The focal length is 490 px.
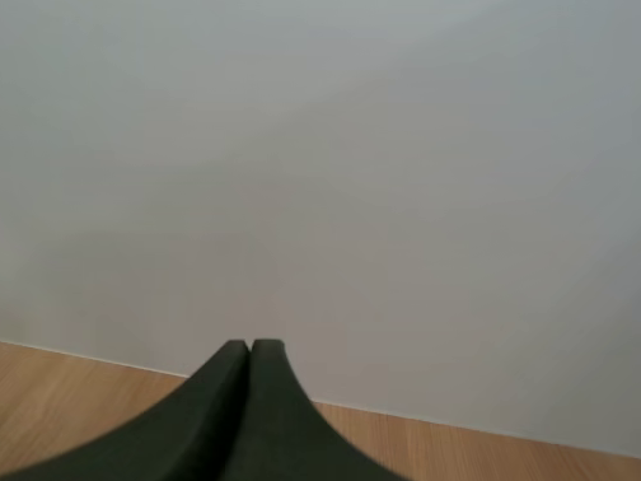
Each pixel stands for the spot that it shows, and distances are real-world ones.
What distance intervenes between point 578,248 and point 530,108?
0.131 m

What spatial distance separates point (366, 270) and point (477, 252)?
9.7 cm

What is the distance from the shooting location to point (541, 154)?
0.396 meters

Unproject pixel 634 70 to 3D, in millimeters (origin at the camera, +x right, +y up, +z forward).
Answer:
(235, 128, 368)

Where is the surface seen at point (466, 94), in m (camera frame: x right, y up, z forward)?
(0.113, 0.113, 0.380)

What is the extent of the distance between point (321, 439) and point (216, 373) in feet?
0.103

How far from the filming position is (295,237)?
43.5 cm

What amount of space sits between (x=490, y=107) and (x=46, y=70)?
35.6 cm

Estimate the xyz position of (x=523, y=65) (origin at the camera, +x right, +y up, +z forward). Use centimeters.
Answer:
(15.3, 13.3, 37.0)

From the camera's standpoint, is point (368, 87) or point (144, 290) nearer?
point (368, 87)

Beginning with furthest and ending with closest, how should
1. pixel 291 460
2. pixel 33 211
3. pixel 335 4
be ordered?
pixel 33 211 → pixel 335 4 → pixel 291 460

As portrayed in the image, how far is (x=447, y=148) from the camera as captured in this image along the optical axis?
0.397 metres

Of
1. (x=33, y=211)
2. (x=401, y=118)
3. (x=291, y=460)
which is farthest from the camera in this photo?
(x=33, y=211)

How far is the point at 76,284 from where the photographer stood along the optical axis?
0.468 meters

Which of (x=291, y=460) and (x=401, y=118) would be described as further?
(x=401, y=118)

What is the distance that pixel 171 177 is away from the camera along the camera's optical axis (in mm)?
418

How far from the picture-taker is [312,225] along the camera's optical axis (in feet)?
1.411

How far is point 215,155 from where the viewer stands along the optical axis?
0.409 metres

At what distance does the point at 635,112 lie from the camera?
0.380 m

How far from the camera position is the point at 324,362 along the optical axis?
1.594 feet

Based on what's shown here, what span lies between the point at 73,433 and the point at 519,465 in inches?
15.92

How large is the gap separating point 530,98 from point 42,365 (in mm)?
504

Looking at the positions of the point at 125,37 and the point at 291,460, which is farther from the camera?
the point at 125,37
